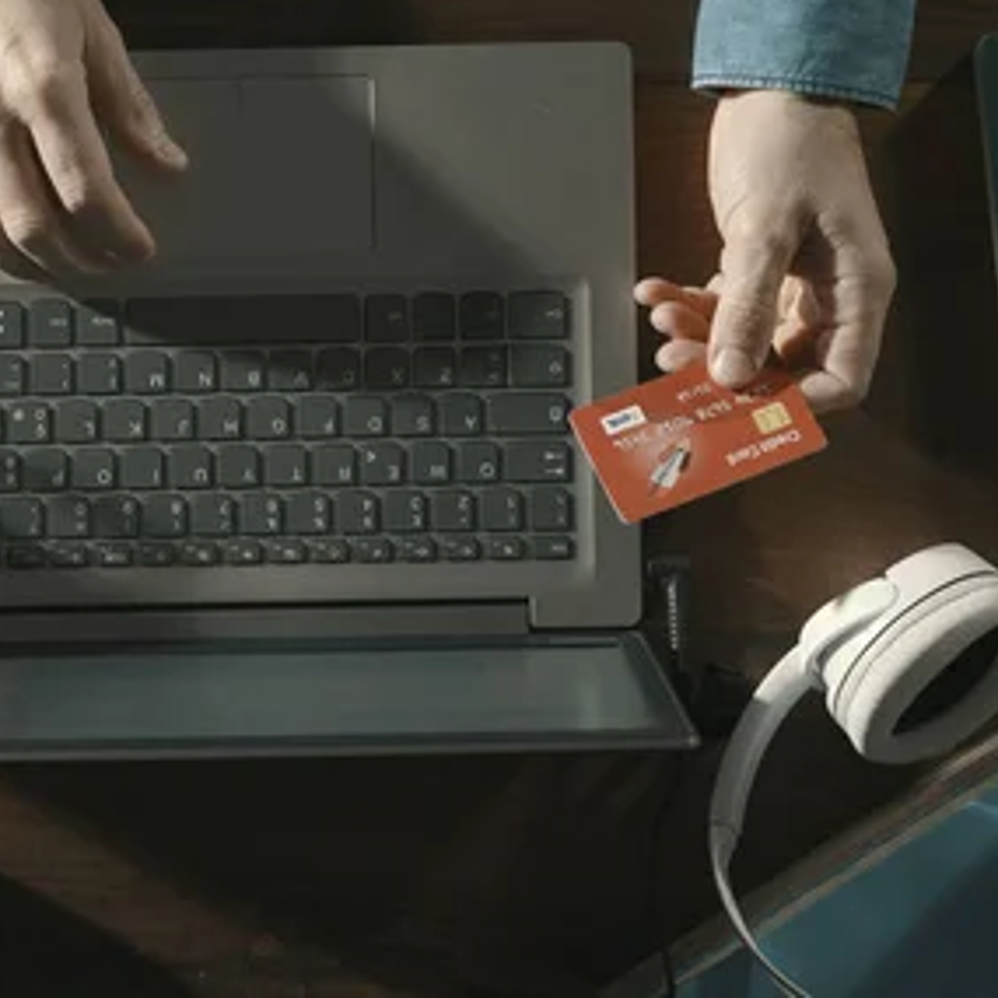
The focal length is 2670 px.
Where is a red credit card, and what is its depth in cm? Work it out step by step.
Position in the image: (691, 435)
Opposite edges: (586, 456), (814, 414)
Size in pixels = sqrt((814 - 586)^2 + (456 - 414)^2) = 232 px
Actual size ≈ 8.6 cm
Depth = focal length * actual size / size in pixels = 2670 * 8.6 / 232 = 99.0 cm
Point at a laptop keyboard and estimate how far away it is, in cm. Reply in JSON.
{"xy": [218, 432], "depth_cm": 101.9}
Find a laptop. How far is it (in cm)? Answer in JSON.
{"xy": [229, 432], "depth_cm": 101.9}
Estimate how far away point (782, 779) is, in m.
1.068
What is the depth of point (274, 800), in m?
1.069
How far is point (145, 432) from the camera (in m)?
1.019
